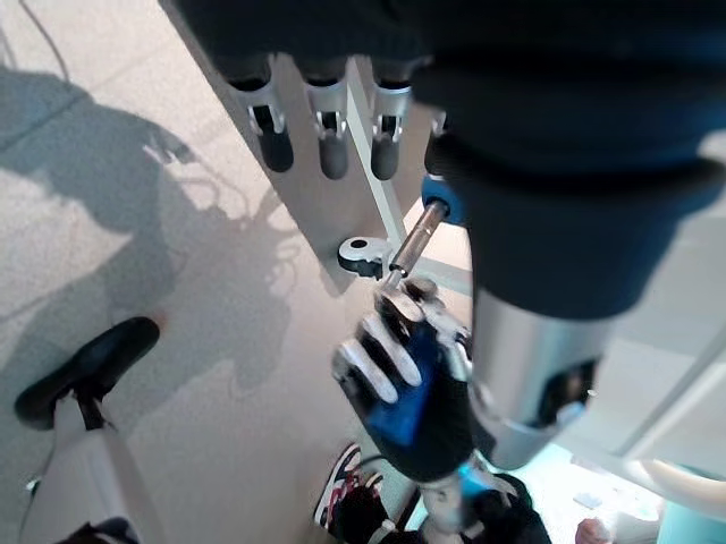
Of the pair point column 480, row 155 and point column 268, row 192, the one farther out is point column 268, row 192.
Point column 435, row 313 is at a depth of 20.3 cm.
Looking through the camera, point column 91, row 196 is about 49.3 cm away.
